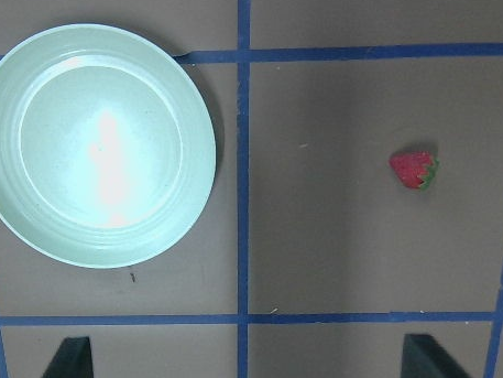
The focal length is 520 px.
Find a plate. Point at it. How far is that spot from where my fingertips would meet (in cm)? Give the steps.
Where the fingertips would meet: at (246, 345), depth ≈ 15.9 cm
Plate: at (94, 139), depth ≈ 42.9 cm
Forward = object depth - fingertip depth = 42.9 - 15.9 = 27.0 cm
Right of the fingertips ≈ -10.7 cm
Down from the fingertips ≈ -10.6 cm
Straight-line distance = sqrt(forward^2 + right^2 + down^2) = sqrt(27.0^2 + (-10.7)^2 + (-10.6)^2) = 30.9 cm
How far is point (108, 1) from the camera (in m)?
0.400
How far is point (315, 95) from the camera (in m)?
0.419
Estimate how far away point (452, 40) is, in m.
0.403
